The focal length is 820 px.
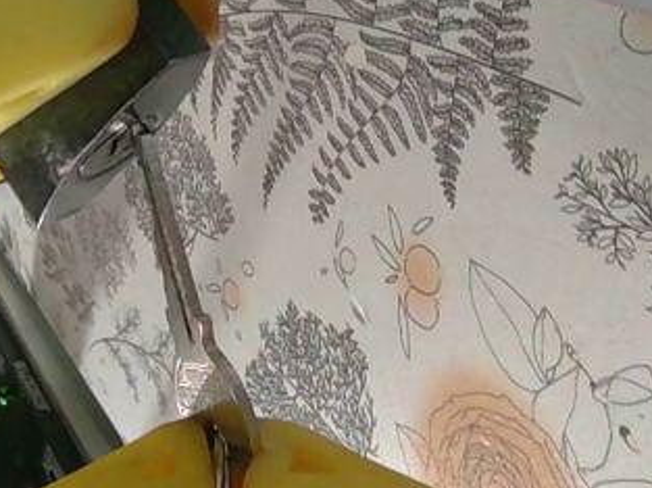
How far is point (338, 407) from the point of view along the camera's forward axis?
0.205m

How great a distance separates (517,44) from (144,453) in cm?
9.9

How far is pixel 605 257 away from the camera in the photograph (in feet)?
0.458

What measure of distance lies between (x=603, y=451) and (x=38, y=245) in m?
0.306

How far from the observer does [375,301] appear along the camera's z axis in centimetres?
18.8

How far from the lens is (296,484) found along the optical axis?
7.7 cm

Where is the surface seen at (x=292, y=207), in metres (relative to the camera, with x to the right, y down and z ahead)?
(-0.009, -0.009, 0.208)

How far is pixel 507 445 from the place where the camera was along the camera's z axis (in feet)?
0.536

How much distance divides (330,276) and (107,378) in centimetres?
16.8

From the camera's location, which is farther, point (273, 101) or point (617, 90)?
point (273, 101)

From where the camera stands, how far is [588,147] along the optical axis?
0.138m

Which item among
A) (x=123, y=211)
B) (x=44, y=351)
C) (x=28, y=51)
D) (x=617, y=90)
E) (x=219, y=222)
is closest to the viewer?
(x=28, y=51)

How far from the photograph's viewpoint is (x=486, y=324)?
162 mm

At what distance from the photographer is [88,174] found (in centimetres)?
9.5

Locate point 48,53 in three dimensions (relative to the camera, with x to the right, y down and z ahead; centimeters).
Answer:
(-2.5, -1.7, 7.0)

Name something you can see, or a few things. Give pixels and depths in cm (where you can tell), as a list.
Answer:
- tiny dark padlock [90,136]: 8.7 cm
- thin silvery key [178,282]

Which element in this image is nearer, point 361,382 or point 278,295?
point 361,382

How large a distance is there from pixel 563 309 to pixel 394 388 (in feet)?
0.168
